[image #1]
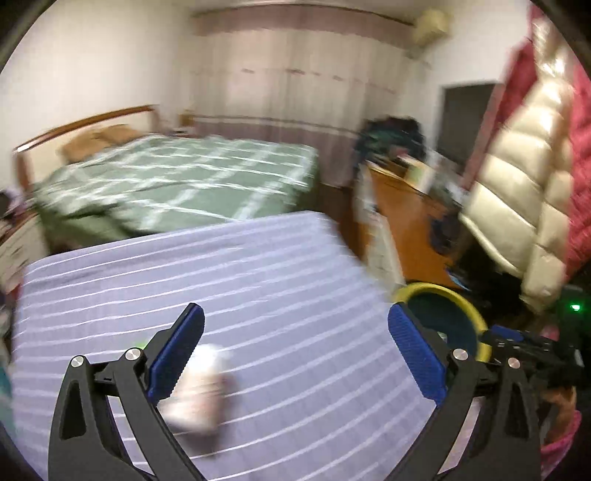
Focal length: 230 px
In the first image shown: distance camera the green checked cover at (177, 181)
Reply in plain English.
The depth is 1.05m.
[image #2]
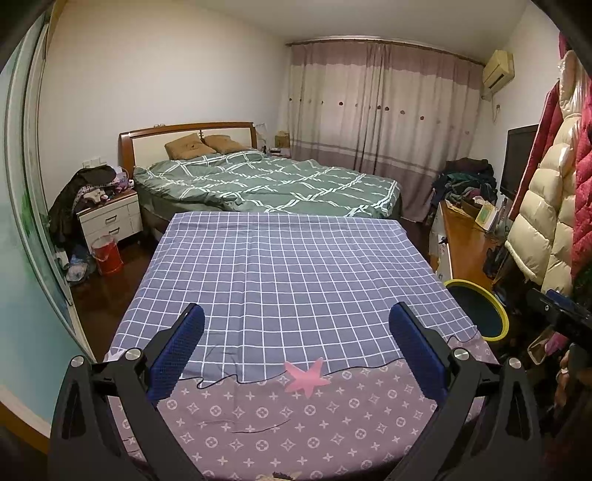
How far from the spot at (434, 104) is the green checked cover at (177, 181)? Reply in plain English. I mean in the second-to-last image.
Straight line: 2.43m.
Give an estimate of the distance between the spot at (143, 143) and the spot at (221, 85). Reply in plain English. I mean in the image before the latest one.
Estimated: 1.50m.
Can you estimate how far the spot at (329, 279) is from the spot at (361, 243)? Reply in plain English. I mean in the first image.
Roughly 1.33m.
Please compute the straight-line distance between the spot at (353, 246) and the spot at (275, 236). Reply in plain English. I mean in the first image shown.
It's about 1.59m.
